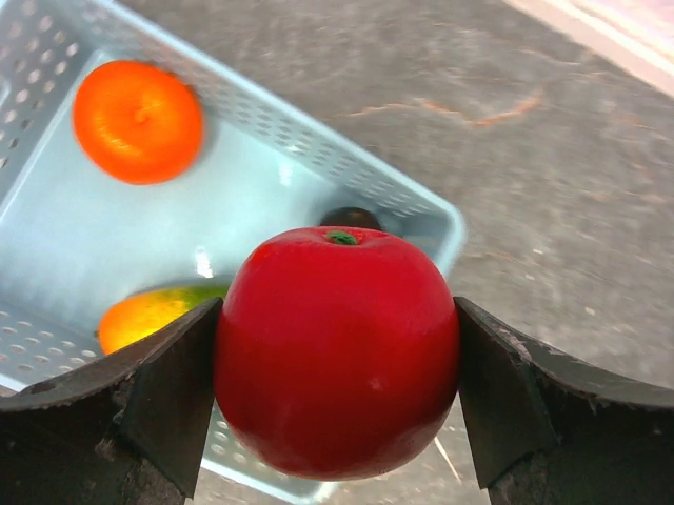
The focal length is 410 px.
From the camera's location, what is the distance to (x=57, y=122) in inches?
11.18

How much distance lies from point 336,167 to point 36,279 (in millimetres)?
227

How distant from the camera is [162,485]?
93 millimetres

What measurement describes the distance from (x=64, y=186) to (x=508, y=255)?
1.165 feet

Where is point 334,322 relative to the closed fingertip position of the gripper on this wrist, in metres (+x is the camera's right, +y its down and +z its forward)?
(0.000, -0.002, -0.048)

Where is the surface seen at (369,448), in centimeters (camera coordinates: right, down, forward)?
(0.6, 4.9, 10.1)

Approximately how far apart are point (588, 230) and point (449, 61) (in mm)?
200

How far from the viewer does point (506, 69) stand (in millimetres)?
359

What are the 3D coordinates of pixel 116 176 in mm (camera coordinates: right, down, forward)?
(-146, -49, 261)

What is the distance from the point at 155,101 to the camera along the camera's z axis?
9.82 inches

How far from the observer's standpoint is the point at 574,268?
14.83 inches

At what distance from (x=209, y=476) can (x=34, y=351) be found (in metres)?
0.16

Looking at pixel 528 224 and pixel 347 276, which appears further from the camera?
pixel 528 224

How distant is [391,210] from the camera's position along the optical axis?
32.2 cm

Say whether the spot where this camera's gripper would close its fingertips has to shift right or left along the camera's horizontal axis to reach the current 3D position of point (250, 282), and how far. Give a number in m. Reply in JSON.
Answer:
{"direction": "left", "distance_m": 0.023}

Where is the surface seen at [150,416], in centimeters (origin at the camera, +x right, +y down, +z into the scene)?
(-4.1, 3.5, 8.7)

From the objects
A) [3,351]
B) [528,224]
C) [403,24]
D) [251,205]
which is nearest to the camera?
[3,351]

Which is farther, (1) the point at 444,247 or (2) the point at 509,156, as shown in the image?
(2) the point at 509,156

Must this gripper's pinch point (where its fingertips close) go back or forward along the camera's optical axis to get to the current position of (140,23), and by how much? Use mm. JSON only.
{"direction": "forward", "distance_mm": 65}

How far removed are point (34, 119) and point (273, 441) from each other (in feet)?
0.92

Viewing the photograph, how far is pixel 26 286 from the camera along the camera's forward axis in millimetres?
286

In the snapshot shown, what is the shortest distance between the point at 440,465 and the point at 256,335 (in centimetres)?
32.0

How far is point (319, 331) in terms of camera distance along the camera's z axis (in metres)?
0.10

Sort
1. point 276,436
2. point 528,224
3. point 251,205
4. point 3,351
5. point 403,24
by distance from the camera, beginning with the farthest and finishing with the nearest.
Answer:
1. point 528,224
2. point 403,24
3. point 251,205
4. point 3,351
5. point 276,436

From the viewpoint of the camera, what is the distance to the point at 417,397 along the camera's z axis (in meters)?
0.10

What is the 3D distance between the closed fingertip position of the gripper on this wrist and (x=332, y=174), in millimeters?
178
